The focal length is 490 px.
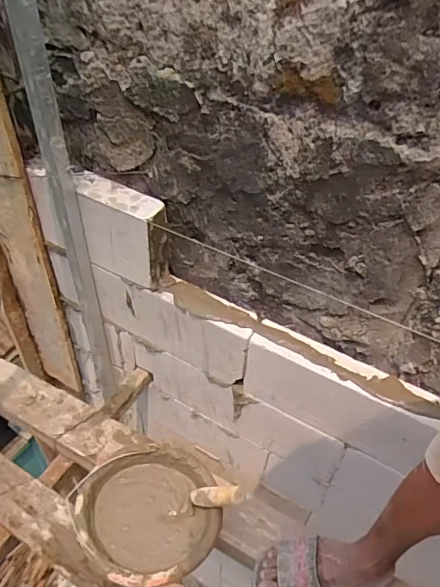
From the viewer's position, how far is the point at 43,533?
0.997m

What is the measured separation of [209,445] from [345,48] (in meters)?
1.143

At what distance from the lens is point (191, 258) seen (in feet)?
3.790

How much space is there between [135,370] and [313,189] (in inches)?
31.20

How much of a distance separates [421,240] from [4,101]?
2.701 feet

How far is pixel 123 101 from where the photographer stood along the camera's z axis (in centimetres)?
94.7

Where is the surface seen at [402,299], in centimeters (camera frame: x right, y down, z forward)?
(33.8, 1.2, 91.4)

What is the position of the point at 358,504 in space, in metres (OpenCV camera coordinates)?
(0.337, 0.517, 1.181)

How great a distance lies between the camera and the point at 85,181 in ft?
3.432

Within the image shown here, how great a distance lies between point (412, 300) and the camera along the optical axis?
0.901 meters

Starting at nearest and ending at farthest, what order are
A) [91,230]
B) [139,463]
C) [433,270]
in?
[433,270] → [139,463] → [91,230]

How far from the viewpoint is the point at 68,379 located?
167.3 cm

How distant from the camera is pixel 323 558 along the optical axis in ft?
3.005

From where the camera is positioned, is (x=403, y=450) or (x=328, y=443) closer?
(x=403, y=450)

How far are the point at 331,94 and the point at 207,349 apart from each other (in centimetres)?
62.3

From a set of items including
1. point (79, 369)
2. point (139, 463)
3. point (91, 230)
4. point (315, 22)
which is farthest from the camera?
point (79, 369)

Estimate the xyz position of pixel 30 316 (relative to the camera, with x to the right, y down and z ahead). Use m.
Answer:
(-0.594, 0.074, 1.510)

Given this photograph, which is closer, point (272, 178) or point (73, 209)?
point (272, 178)

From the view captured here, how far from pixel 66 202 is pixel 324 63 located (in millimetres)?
571

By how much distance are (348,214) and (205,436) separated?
2.820 feet

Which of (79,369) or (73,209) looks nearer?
(73,209)

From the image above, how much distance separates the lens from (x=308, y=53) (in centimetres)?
73.3

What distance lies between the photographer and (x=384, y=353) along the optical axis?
102.9 cm
